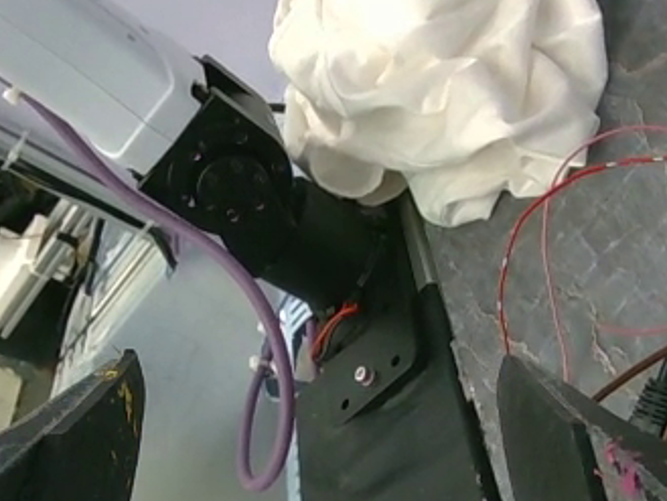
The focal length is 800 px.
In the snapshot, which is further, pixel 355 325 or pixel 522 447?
pixel 355 325

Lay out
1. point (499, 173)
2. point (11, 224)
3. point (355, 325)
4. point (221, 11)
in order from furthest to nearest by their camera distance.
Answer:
point (11, 224) → point (221, 11) → point (355, 325) → point (499, 173)

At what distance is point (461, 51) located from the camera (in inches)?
15.18

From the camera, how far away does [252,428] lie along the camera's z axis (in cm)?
49.2

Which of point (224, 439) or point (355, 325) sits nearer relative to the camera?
point (355, 325)

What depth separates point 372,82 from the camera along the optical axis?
1.327 ft

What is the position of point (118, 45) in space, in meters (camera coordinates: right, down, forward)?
(-0.095, -0.091, 0.353)

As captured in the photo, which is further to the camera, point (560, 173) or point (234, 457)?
point (234, 457)

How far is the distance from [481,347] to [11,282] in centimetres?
111.2

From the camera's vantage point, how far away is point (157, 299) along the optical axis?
783 mm

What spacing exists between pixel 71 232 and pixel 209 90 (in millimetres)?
928

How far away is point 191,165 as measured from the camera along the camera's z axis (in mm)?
386

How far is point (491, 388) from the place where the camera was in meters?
0.347

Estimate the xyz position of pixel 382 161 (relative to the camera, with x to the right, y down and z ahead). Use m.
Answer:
(0.026, -0.047, 0.424)

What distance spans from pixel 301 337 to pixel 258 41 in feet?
1.043

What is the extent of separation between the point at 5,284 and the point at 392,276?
1.049 m

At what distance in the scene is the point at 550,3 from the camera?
38.4cm

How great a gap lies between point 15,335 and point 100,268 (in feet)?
1.651

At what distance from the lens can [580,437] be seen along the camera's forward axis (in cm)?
10.2

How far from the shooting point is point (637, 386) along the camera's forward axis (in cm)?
28.3

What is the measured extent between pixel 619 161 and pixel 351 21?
0.161 m

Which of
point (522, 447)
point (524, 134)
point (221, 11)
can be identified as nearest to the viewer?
point (522, 447)

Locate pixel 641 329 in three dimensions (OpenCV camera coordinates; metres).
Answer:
(0.115, 0.030, 0.295)
